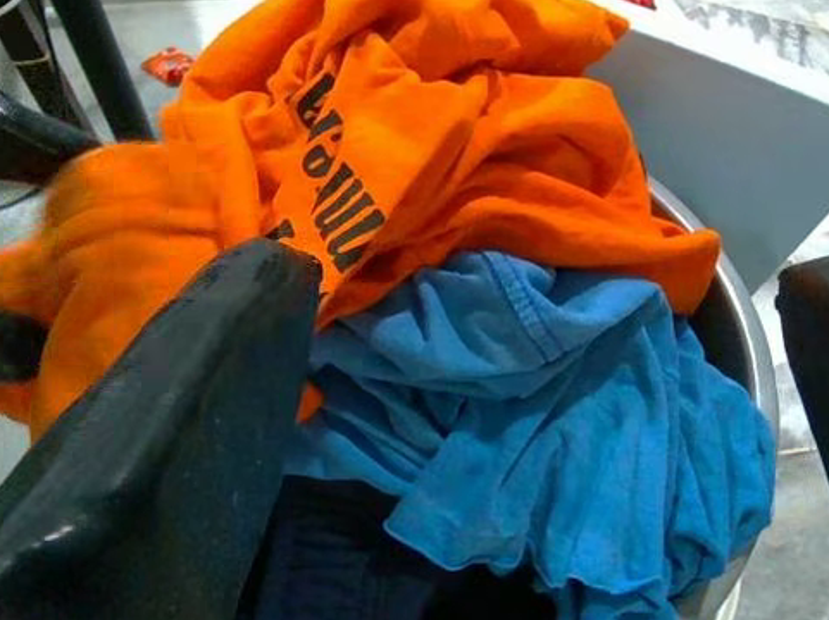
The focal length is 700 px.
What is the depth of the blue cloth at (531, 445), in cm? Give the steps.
True size ≈ 12.1 cm
Edges: (450, 566), (643, 281)
Apparent size = sqrt((643 - 450)^2 + (566 - 281)^2) = 344 px
Depth = focal length * true size / apparent size = 700 * 12.1 / 344 = 24.6 cm
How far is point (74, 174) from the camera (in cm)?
22.4
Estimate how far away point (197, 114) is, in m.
0.252
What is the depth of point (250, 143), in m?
0.245
